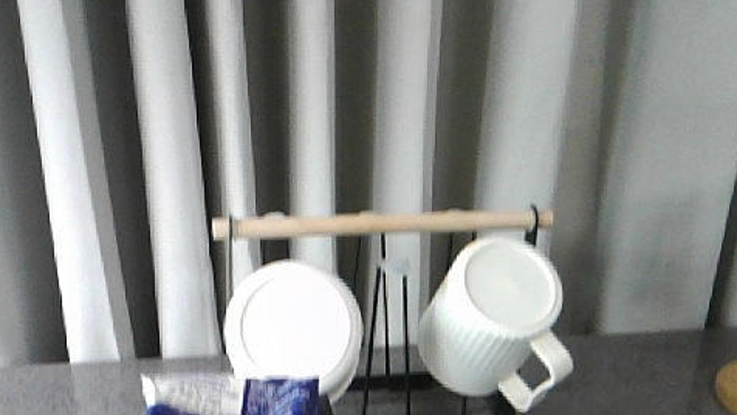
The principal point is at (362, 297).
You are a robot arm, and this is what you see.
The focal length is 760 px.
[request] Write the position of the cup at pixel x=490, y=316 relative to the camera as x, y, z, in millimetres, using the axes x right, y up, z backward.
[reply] (84, -13, -493)
